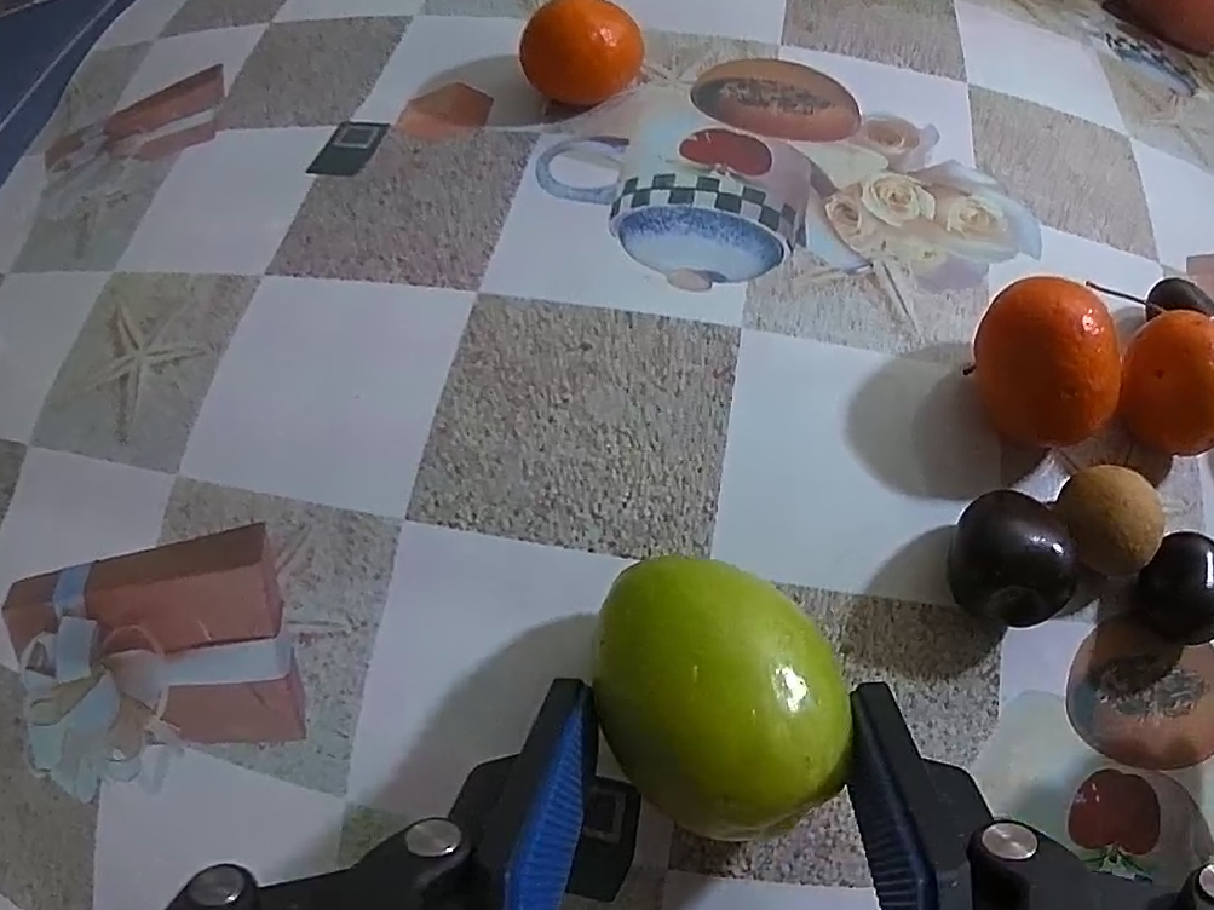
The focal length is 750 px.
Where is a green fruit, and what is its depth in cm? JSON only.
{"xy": [721, 690], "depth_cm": 10.4}
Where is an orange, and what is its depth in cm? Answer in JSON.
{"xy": [580, 51], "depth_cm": 17.9}
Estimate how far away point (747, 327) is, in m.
0.177
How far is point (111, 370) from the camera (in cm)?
15.8
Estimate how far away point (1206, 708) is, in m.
0.151
